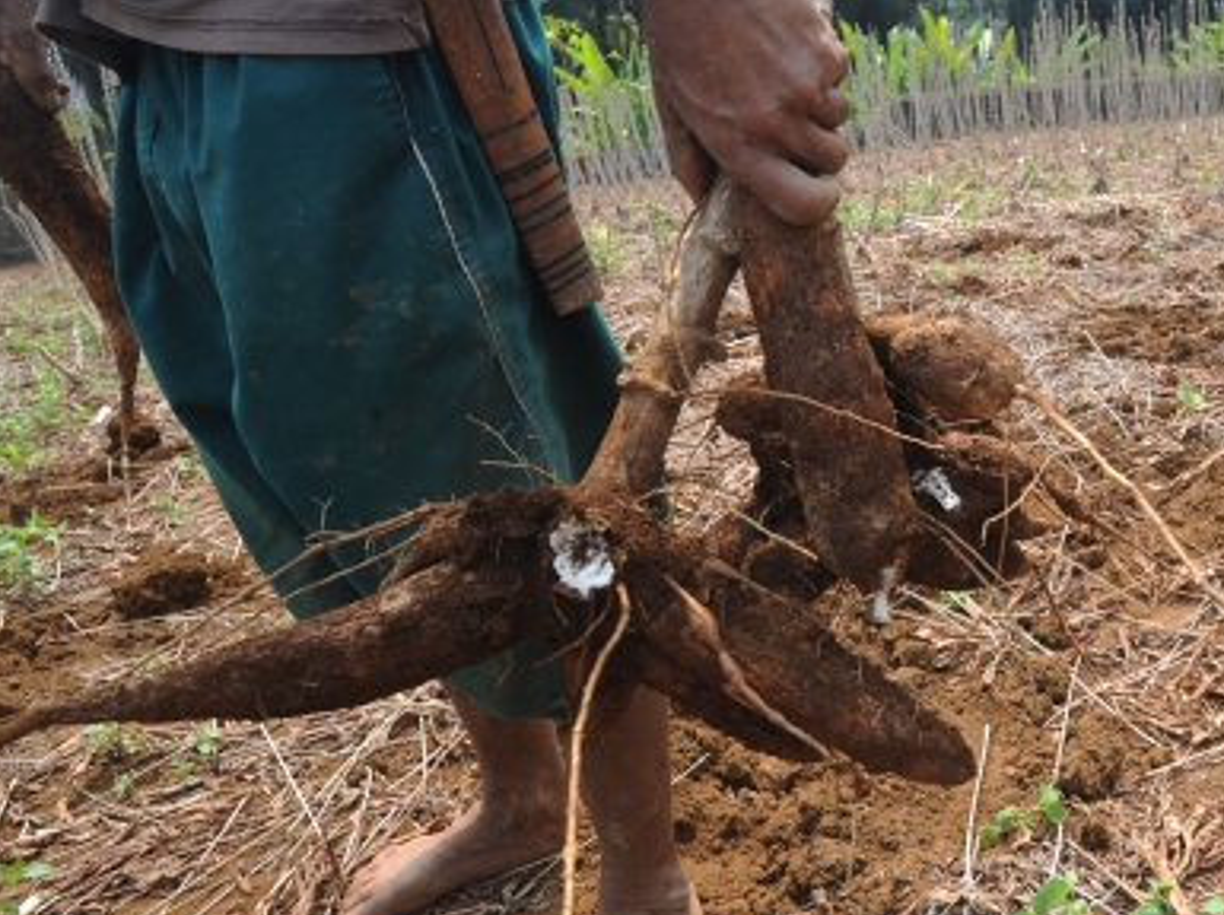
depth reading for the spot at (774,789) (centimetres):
126.1
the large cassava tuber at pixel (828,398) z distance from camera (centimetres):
83.9
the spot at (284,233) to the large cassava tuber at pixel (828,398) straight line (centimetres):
38.0
